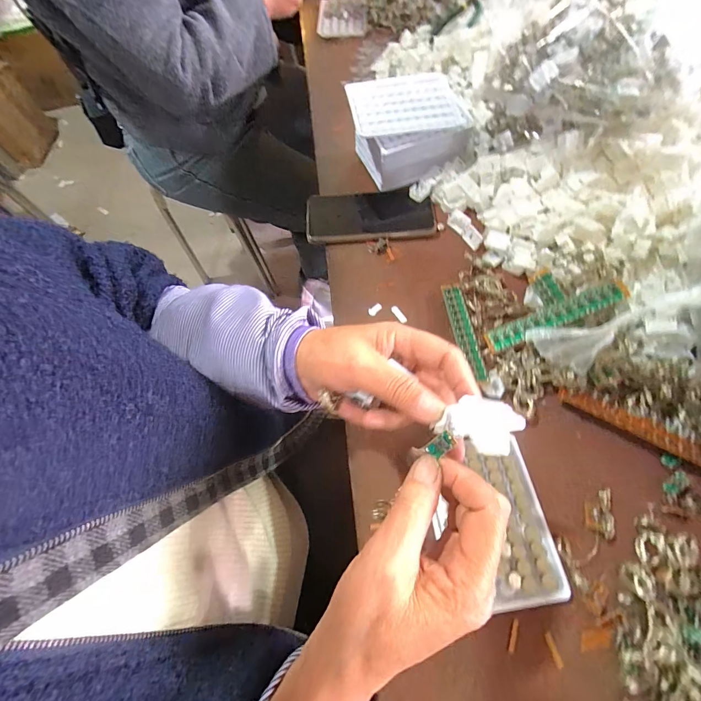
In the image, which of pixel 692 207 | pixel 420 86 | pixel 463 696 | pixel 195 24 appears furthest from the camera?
pixel 195 24

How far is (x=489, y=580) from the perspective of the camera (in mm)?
167

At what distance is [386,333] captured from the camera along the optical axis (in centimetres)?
24.4

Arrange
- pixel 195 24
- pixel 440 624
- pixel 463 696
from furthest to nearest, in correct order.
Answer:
pixel 195 24, pixel 463 696, pixel 440 624

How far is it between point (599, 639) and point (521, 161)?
48.1 centimetres

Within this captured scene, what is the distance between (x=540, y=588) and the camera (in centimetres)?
27.0

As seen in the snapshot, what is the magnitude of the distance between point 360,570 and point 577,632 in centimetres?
22.7

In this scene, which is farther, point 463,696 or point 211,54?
point 211,54

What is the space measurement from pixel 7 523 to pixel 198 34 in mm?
684

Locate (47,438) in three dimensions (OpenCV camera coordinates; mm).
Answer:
(-157, 46, 175)

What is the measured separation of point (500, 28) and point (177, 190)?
71.4cm

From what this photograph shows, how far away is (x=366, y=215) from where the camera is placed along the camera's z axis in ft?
1.68

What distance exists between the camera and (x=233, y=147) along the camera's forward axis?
2.390 feet

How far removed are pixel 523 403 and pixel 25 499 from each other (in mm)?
369

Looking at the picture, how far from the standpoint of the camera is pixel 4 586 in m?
0.15

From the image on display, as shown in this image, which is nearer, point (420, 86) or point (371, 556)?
point (371, 556)

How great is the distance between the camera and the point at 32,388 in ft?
0.56

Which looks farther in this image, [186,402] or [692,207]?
[692,207]

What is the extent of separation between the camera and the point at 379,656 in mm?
163

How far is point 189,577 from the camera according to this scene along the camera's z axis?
23.7 centimetres

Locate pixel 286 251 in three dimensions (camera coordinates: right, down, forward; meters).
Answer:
(-0.280, -0.432, 1.477)

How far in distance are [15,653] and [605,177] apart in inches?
22.94

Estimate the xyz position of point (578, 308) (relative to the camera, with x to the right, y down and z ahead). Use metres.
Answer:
(0.219, -0.040, 0.324)
